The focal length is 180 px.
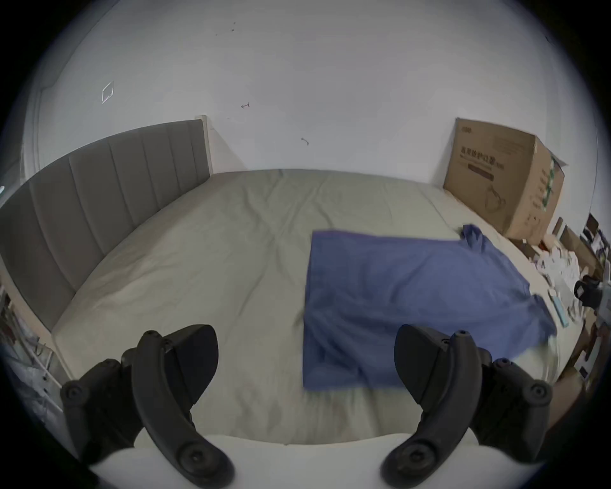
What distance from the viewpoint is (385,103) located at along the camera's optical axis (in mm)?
726

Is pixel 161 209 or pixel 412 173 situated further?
pixel 412 173

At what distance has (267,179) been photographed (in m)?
0.808

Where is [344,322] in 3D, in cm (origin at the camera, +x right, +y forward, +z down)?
(5.5, 24.0, 11.1)

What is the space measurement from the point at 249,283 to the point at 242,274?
0.088 ft

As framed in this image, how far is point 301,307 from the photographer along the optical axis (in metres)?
0.263

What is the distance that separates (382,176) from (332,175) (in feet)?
1.003

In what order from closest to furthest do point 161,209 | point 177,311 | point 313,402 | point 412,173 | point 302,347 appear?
point 313,402 → point 302,347 → point 177,311 → point 161,209 → point 412,173

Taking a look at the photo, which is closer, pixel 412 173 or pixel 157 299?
pixel 157 299

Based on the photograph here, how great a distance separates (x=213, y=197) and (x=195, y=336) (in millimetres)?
697

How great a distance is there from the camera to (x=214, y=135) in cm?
87.5

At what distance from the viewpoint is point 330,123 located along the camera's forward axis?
0.834 meters

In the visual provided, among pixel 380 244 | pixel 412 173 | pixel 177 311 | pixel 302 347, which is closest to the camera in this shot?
pixel 302 347

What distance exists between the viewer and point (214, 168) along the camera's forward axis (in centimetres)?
100.1

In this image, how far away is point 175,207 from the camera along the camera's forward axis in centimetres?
59.2

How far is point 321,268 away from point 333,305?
84mm

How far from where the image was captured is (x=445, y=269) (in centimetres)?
32.5

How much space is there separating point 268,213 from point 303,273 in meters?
0.262

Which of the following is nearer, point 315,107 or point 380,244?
point 380,244

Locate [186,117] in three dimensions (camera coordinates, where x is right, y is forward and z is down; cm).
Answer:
(-74.6, 78.7, -80.0)

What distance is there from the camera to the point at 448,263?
0.340 m

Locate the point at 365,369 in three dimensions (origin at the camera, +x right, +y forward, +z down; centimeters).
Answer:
(7.3, 18.2, 15.3)

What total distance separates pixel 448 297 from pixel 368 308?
17.4 cm
